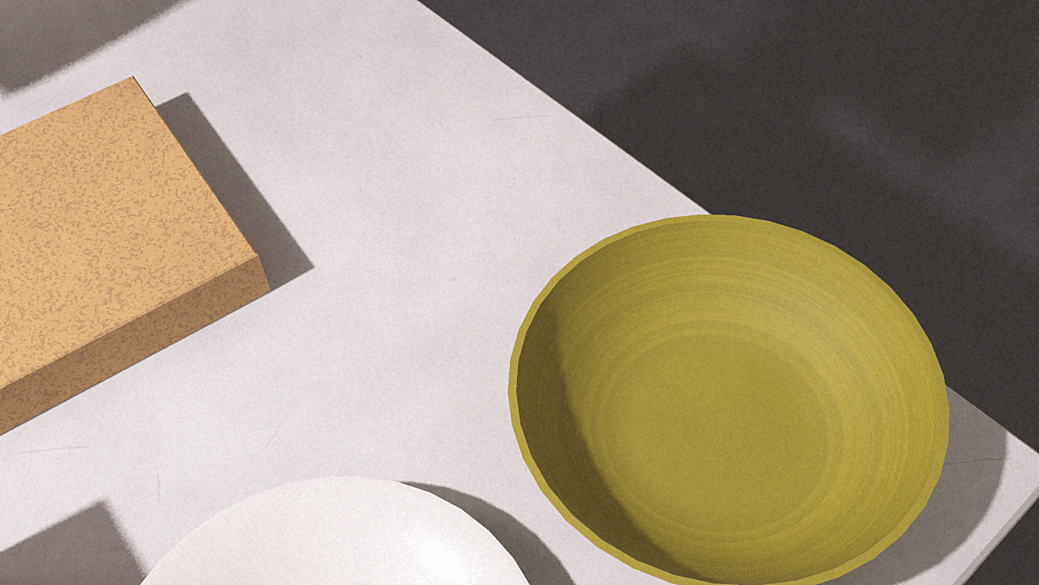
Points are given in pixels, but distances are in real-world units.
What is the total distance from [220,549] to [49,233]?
159 mm

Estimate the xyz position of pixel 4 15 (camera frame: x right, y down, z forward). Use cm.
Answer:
(-26.2, -14.1, 58.7)

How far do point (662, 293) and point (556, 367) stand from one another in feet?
0.185

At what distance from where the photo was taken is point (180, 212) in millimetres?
474

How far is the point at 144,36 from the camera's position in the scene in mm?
575

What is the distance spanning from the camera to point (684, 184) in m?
1.570

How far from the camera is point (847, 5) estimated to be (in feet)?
5.797

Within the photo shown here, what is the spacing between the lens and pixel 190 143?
1.745 ft

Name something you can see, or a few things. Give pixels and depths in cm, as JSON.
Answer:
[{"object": "bowl", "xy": [728, 403], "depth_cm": 44.1}]

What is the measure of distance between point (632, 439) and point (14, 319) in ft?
0.794

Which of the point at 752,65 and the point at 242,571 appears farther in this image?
the point at 752,65

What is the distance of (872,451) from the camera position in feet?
1.369

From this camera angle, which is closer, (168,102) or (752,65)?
(168,102)

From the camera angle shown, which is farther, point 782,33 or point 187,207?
point 782,33

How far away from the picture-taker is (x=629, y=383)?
447 mm

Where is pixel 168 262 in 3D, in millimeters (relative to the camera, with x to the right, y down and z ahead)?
(-140, -12, 459)

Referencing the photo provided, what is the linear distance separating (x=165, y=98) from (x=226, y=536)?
0.241m

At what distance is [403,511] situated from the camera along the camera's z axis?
0.404m
